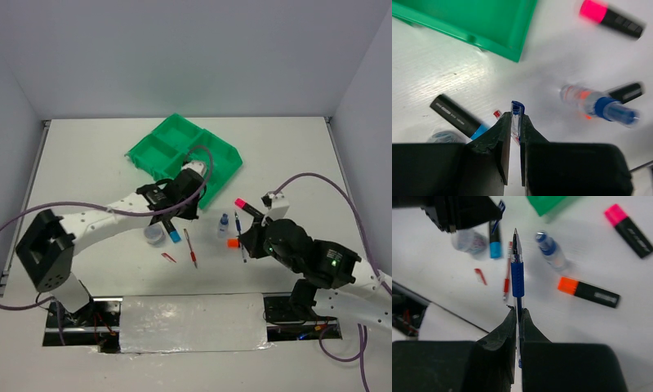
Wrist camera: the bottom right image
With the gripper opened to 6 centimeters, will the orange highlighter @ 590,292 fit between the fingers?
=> yes
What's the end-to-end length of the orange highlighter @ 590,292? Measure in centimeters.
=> about 10.5 centimeters
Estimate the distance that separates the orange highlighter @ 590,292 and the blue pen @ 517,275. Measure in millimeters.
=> about 188 millimeters
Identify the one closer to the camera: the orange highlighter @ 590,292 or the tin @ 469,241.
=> the orange highlighter
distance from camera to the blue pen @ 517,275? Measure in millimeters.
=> about 131 millimeters
